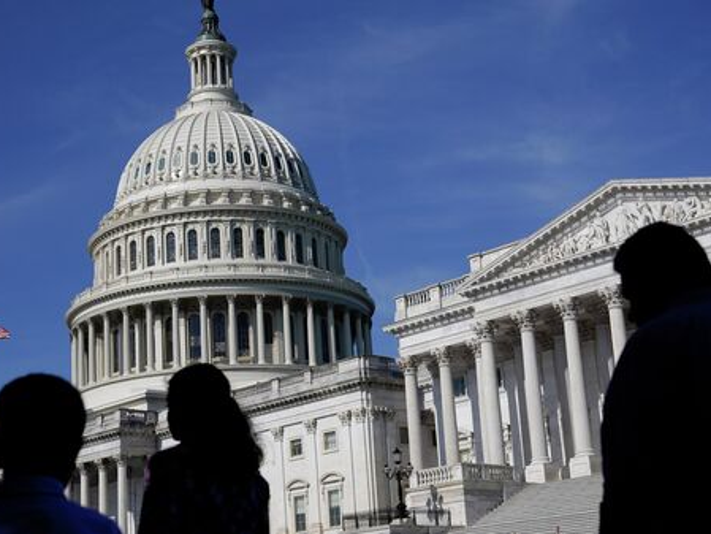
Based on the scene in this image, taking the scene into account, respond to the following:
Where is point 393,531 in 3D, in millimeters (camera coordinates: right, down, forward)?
(1780, 12383, 60441)

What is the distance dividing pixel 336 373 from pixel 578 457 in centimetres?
2358

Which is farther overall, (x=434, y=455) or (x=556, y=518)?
(x=434, y=455)

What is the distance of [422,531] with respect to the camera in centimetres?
5972

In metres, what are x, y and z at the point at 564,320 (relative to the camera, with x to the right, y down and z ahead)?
(9.87, 2.54, 60.96)

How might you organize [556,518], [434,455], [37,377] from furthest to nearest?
[434,455] → [556,518] → [37,377]

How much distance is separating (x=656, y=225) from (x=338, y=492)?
73.1m

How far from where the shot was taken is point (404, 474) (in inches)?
2731

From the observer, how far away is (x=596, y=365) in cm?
6387

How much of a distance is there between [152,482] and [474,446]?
63.6 meters

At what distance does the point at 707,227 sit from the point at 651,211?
121 inches

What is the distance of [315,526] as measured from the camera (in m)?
78.7

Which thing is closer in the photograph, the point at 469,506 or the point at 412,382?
the point at 469,506

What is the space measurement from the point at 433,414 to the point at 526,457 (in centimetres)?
1274

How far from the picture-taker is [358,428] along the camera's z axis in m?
77.4

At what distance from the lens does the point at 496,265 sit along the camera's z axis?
63982mm

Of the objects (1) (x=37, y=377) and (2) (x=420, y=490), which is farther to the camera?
(2) (x=420, y=490)

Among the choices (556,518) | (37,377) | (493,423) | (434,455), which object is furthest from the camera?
(434,455)

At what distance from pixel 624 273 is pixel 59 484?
2.79 meters

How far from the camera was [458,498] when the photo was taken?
59.3 metres

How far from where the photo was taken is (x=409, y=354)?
70756mm

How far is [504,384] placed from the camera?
6864cm

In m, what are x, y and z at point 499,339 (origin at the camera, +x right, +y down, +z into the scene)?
(7.46, 3.77, 66.83)
